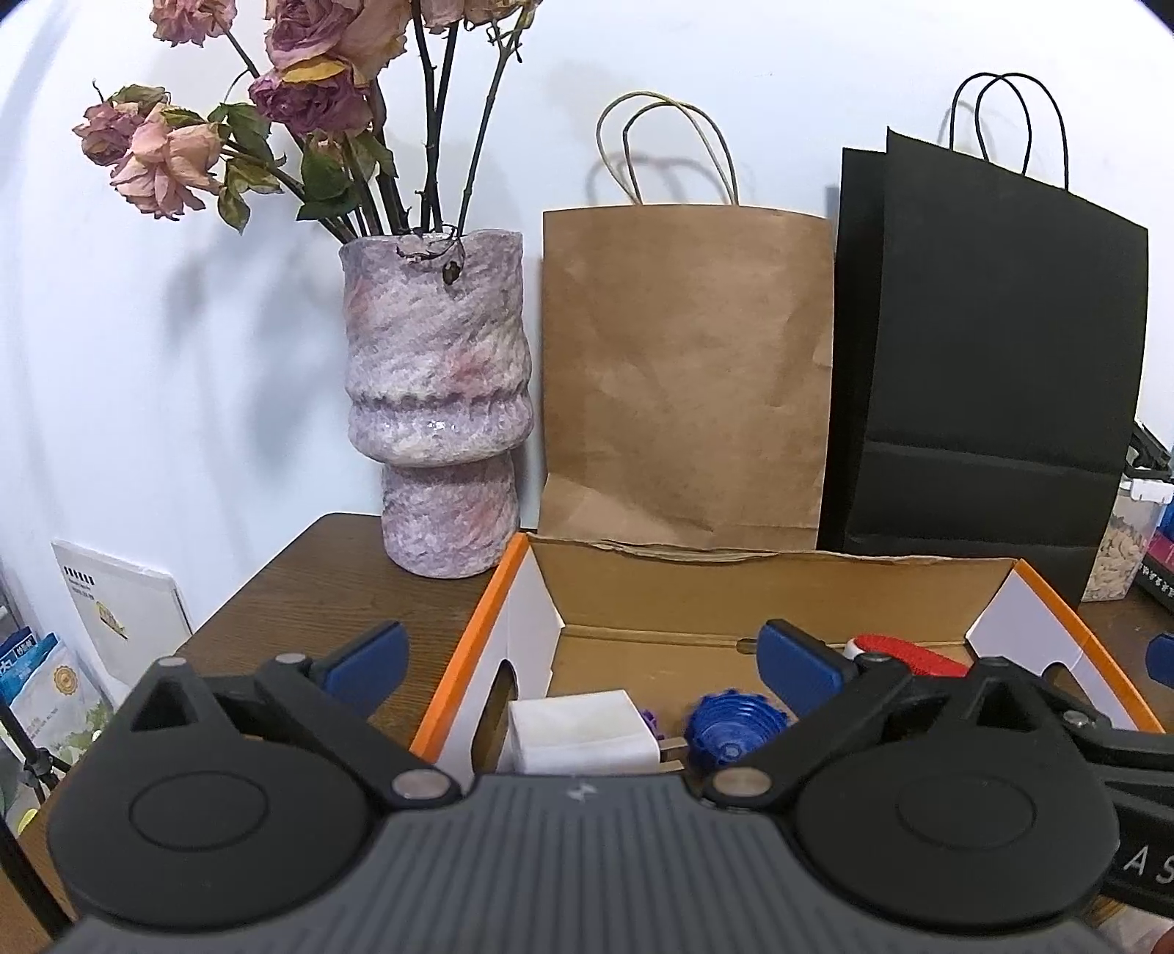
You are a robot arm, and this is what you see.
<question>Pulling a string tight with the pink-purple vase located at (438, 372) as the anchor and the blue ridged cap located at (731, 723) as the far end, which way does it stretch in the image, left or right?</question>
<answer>Right</answer>
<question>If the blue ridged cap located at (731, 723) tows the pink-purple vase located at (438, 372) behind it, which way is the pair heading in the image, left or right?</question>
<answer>Right</answer>
